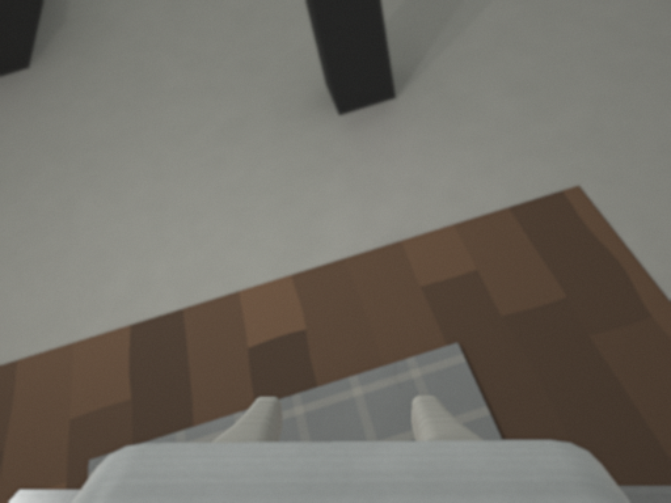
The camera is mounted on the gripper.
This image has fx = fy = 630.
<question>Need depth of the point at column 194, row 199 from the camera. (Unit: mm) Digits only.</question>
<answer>1536</answer>
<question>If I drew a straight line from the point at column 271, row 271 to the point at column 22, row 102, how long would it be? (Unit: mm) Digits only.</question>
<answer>1237</answer>
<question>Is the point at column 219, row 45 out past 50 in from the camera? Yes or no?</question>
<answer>Yes</answer>
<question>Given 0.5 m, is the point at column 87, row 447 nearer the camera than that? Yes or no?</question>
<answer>Yes</answer>
